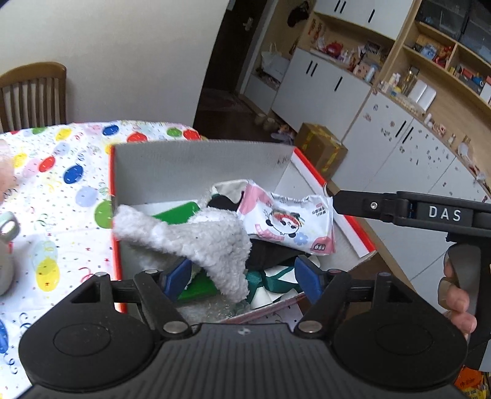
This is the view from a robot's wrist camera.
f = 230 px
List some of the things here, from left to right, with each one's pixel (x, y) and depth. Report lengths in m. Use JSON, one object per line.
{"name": "gray storage box", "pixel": [155, 177], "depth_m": 0.282}
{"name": "white fluffy cloth", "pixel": [215, 240], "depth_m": 0.164}
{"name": "green ribbon", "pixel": [256, 280], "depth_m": 0.236}
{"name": "black cloth", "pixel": [263, 255], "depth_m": 0.256}
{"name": "white cabinet", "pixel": [263, 96], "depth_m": 2.410}
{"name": "white bag", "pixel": [268, 57], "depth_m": 2.307}
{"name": "black cloth", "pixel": [300, 13], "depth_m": 1.921}
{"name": "white bag", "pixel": [305, 225], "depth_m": 0.270}
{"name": "white cabinet", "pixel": [312, 89], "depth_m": 1.807}
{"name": "brown cardboard box", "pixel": [321, 148], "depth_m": 1.525}
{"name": "white cabinet", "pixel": [381, 124], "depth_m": 1.351}
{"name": "white cabinet", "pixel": [416, 164], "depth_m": 1.176}
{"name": "white cabinet", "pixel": [426, 284], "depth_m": 1.165}

